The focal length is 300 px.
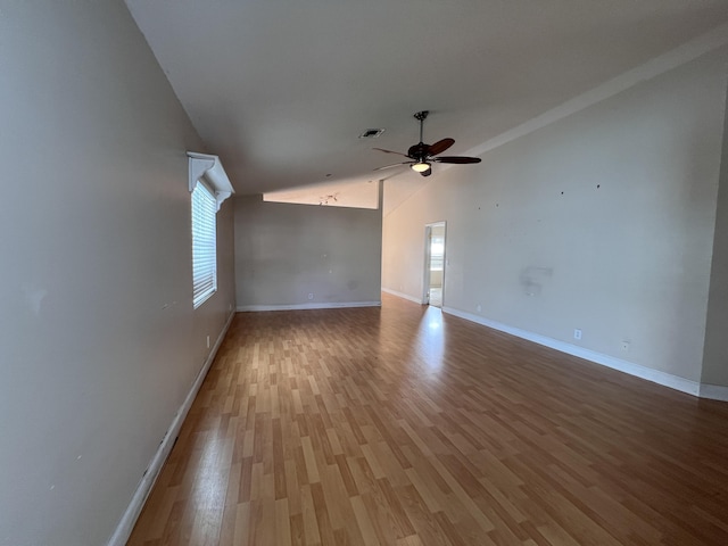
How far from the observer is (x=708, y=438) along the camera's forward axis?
2.24 metres

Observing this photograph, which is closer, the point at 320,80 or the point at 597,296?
the point at 320,80

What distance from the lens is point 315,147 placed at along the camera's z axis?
379 cm

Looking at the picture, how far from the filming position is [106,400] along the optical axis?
48.5 inches

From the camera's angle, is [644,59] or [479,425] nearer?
[479,425]

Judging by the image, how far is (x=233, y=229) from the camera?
6395mm

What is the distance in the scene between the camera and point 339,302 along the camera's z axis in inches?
293

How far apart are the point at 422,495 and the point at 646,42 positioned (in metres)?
4.03

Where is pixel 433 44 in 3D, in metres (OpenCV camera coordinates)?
(0.49, -1.59, 2.12)

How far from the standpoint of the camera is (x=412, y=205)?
820cm

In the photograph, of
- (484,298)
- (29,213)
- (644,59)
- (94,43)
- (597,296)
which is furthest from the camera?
(484,298)

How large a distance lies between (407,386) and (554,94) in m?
3.67

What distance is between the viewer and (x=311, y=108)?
2.71 metres

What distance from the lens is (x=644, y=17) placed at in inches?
90.1

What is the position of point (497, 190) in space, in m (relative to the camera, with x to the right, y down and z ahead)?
(2.36, -1.46, 5.36)

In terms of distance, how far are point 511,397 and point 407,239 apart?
6060 mm

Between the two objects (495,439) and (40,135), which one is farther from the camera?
(495,439)

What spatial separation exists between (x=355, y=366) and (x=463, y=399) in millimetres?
1261

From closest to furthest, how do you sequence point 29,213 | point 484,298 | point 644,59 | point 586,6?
point 29,213 < point 586,6 < point 644,59 < point 484,298

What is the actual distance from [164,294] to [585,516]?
8.76 feet

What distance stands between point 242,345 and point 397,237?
5.92 meters

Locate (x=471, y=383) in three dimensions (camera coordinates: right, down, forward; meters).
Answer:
(1.11, 1.15, 3.14)

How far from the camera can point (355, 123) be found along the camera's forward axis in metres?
3.25
